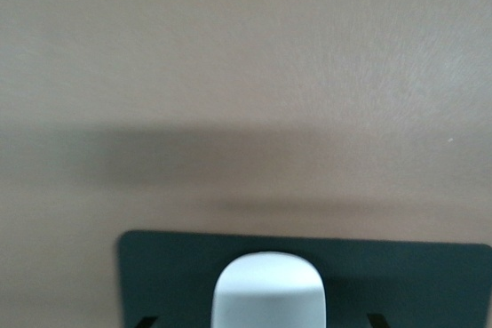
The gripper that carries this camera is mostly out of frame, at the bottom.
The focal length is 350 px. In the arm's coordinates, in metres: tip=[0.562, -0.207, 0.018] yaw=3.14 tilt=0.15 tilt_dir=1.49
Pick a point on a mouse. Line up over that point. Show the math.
Mouse: pixel (266, 321)
Going straight down, the gripper lands at: (267, 306)
Offset right in the image ≈ -0.001 m
Offset up in the image ≈ -0.008 m
Image right, in the arm's axes = (cos(yaw), sin(yaw)) = (cos(3.14), sin(3.14)) = (-1.000, 0.002)
Image up, in the arm's axes = (-sin(yaw), cos(yaw)) = (-0.002, -1.000)
Move = offset right × image right + offset up × image up = -0.001 × (-1.000, 0.002) + (-0.008) × (-0.002, -1.000) = (0.001, 0.008) m
Goal = tip + move = (0.562, -0.207) + (0.001, 0.008) = (0.563, -0.199) m
Length of the move = √(0.001² + 0.008²) = 0.008 m
Lined up before moving (within 0.02 m)? 0.008 < 0.02, so yes
